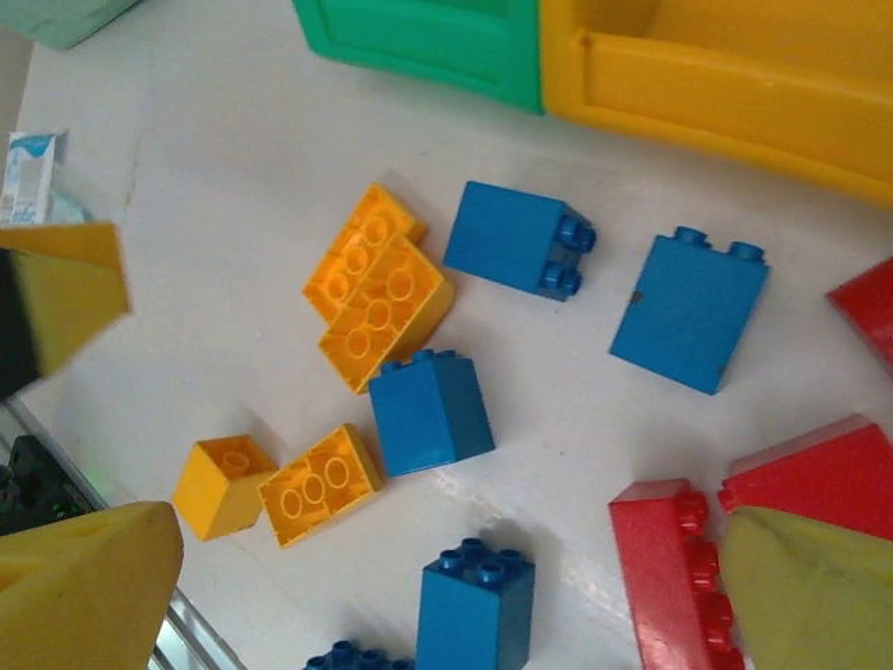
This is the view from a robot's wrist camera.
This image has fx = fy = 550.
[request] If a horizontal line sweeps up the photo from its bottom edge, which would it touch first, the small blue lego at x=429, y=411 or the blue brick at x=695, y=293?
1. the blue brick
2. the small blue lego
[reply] 2
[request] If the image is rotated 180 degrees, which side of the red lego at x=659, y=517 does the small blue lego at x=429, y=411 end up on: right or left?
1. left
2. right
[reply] 2
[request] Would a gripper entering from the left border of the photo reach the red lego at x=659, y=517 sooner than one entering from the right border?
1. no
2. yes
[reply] 1
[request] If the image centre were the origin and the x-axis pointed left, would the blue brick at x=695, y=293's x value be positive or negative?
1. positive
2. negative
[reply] 2
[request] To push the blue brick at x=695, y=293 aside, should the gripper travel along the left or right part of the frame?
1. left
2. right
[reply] 2
